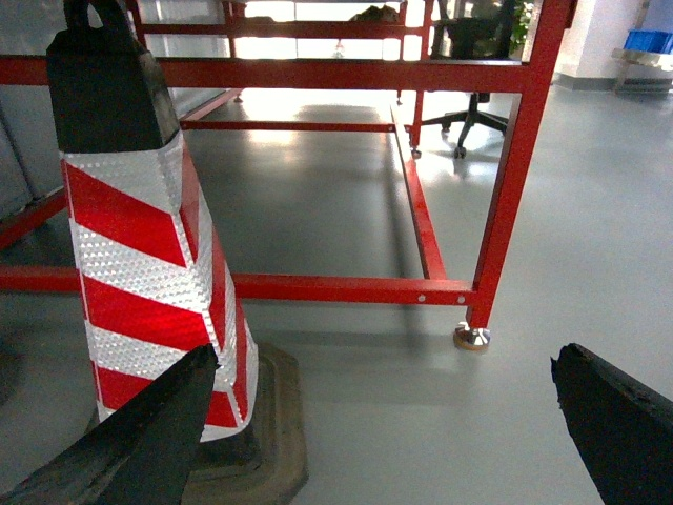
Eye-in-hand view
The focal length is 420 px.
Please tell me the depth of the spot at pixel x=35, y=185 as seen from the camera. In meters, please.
1.263 meters.
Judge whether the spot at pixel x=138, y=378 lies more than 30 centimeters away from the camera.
Yep.
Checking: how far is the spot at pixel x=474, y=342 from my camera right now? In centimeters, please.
86.5 centimeters.
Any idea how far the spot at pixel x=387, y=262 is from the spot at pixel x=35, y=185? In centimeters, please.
108.3 centimeters.
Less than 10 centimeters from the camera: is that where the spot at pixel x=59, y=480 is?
Yep.
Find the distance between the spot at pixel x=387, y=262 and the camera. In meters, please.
1.142 meters.
